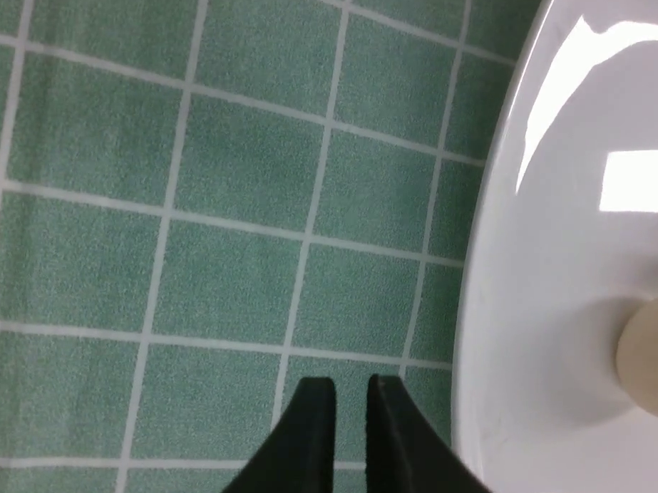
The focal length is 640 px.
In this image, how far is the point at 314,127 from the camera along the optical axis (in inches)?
9.10

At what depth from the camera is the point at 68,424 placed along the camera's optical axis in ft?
0.662

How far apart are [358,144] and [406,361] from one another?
0.283ft

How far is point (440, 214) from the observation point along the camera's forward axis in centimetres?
25.6

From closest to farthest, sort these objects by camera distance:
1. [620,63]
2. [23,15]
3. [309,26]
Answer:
[23,15] < [309,26] < [620,63]

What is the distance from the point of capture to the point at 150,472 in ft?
0.699

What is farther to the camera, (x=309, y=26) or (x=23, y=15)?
(x=309, y=26)

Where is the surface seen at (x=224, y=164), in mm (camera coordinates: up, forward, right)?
(28, 219, -35)

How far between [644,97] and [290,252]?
0.171 m

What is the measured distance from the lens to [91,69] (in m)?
0.200

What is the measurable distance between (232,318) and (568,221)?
0.146 meters

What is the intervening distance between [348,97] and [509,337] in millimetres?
115

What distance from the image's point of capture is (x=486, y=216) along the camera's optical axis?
0.241 metres

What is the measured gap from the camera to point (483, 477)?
0.830 feet

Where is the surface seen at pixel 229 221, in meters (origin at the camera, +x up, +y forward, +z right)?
(0.009, 0.220, -0.034)

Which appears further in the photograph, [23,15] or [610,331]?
[610,331]

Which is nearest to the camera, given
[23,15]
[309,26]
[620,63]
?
[23,15]

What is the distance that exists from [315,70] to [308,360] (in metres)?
0.105

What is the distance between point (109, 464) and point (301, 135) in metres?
0.128

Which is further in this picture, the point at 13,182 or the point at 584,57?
the point at 584,57

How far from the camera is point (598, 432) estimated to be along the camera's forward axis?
0.285 meters

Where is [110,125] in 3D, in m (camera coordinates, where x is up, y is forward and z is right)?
(0.038, 0.203, -0.068)

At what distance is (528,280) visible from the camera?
263 mm
